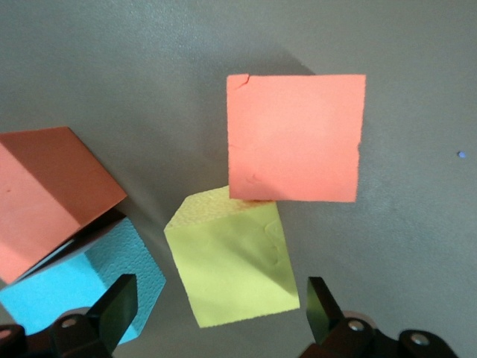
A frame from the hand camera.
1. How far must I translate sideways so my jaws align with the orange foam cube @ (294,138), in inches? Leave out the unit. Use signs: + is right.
1.4
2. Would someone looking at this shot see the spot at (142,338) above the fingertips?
no
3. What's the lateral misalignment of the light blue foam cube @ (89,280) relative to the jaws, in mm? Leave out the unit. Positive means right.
-73
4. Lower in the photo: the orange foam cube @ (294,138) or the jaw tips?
the jaw tips
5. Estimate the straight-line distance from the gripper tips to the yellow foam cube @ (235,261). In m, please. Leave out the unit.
0.026
